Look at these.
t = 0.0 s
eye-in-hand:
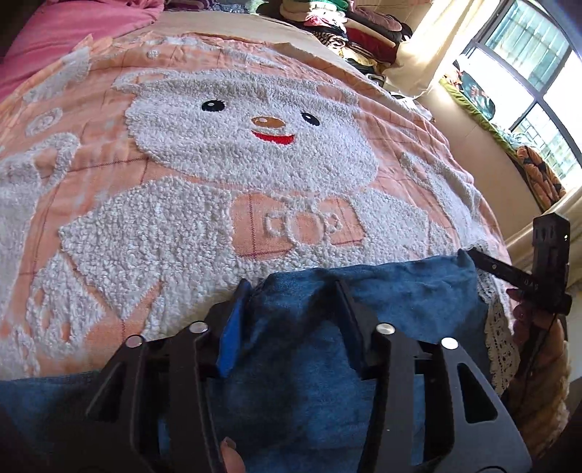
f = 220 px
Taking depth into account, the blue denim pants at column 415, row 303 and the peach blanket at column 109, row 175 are 23.0 centimeters apart.
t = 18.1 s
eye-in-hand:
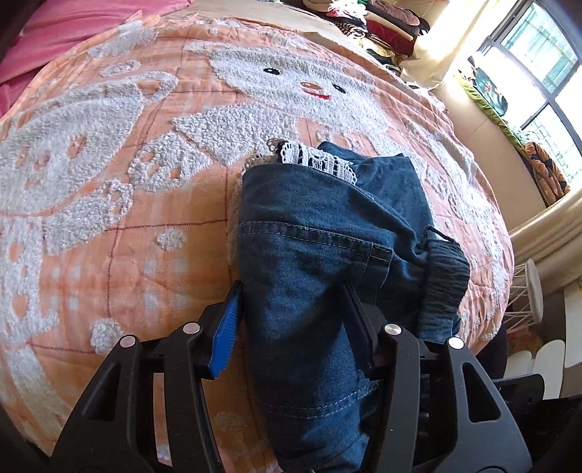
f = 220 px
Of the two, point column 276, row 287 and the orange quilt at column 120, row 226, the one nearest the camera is point column 276, row 287.
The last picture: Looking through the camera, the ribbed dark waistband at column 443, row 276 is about 10.6 centimeters away.
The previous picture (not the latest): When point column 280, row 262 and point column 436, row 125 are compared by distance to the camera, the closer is point column 280, row 262.
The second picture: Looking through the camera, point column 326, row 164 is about 14.1 centimeters away.
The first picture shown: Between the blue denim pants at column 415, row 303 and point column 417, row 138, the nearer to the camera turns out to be the blue denim pants at column 415, row 303.
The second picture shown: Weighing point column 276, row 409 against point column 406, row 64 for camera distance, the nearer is point column 276, row 409.
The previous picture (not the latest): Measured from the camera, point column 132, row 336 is 6.3 centimeters away.
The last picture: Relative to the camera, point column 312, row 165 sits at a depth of 13.4 centimeters.
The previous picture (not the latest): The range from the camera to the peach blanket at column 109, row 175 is 11.5 centimeters.
